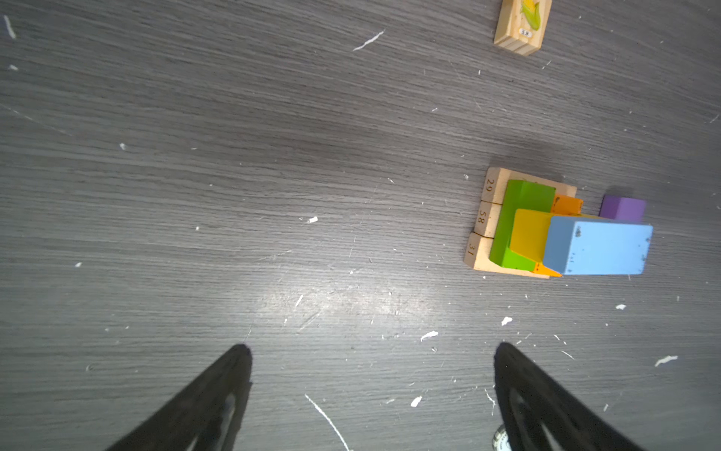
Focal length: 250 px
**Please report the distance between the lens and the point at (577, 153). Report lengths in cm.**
21.6

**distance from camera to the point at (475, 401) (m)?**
0.238

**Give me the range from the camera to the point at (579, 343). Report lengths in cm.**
25.5

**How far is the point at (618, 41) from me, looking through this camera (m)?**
0.206

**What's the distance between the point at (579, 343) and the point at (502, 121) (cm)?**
22.6

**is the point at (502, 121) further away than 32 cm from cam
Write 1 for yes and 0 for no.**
0

